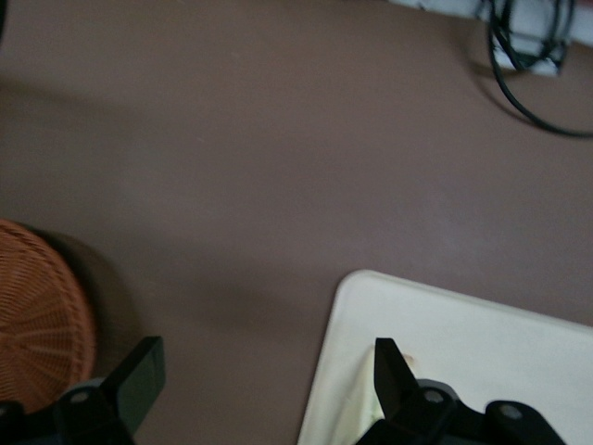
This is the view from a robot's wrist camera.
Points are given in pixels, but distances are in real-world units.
(1) Distance between the point at (138,158) and the point at (177,369) please
Tell me briefly.
Solution: Estimated: 0.262 meters.
(2) I want to know how far the point at (435,376) is from the point at (96,301). Tell me briefly.
Solution: Approximately 0.410 meters.
(3) I'm wondering how far the point at (296,251) is from the point at (281,21). Tell me briefly.
Solution: Around 0.283 meters, point to point.
(4) Range to the point at (435,376)? Tell me briefly.
Solution: 0.401 meters.
(5) From the camera, how far is the point at (281,21)? Tell me briefly.
Solution: 0.441 meters from the camera.
(6) How far into the scene is the point at (296,251), counting from the camera? Tell me briefly.
Solution: It's about 0.423 meters away.
(7) Can you tell how far the point at (177,369) is from the camera? Tell me briefly.
Solution: Its depth is about 0.426 meters.
